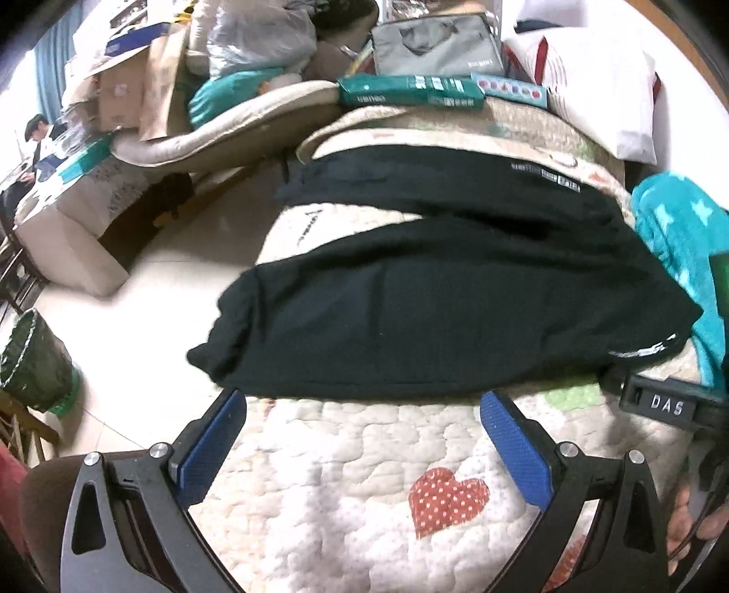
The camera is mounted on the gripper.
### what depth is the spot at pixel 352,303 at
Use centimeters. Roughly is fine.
21 centimeters.

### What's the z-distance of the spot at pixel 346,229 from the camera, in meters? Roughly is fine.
0.28 meters.

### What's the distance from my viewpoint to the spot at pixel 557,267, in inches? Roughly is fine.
9 inches.

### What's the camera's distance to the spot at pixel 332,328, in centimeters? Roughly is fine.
20 centimeters.

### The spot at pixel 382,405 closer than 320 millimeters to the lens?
Yes.

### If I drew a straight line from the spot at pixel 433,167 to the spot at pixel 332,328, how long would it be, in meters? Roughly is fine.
0.26 meters.

